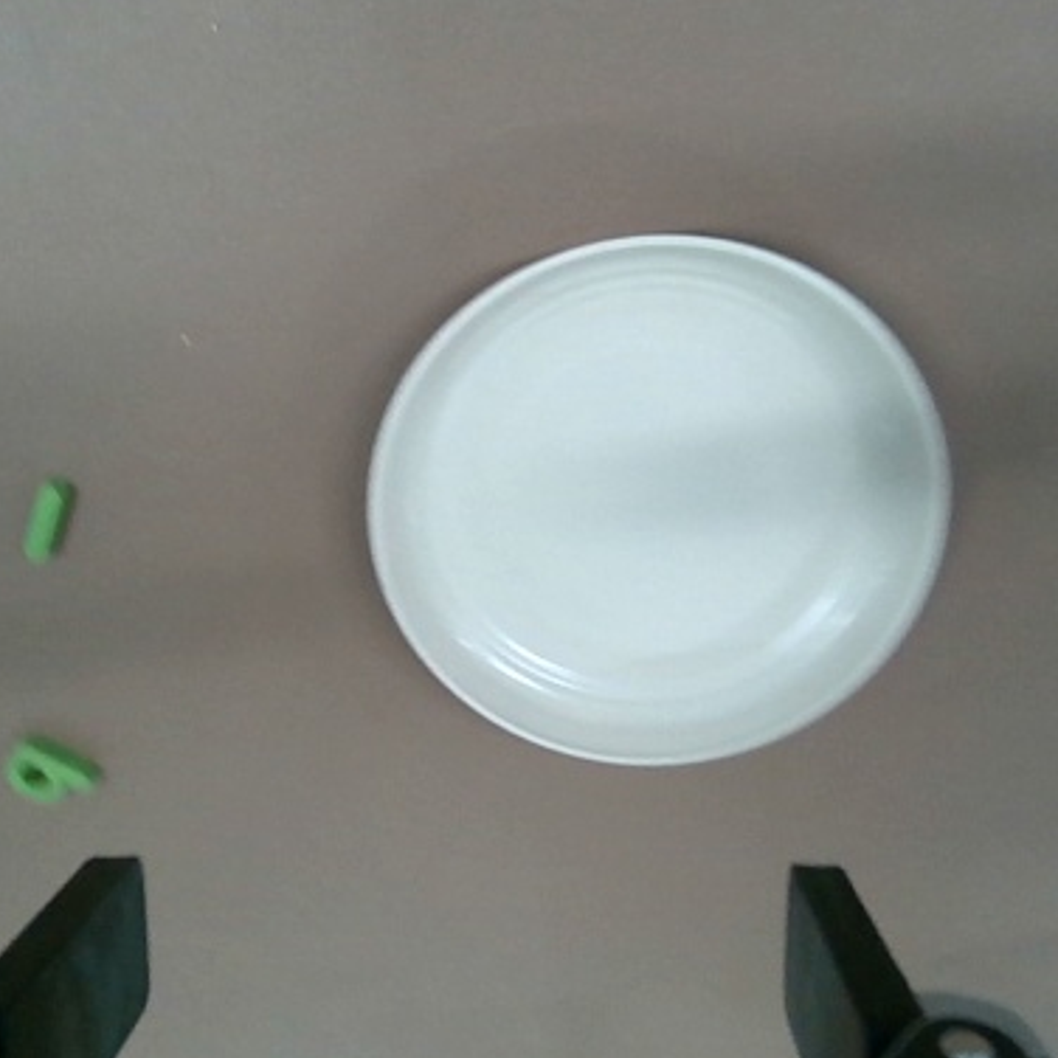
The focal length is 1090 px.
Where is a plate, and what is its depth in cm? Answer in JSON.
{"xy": [662, 488], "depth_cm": 39.7}
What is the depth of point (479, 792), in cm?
45.3
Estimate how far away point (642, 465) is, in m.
0.394
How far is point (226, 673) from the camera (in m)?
0.433
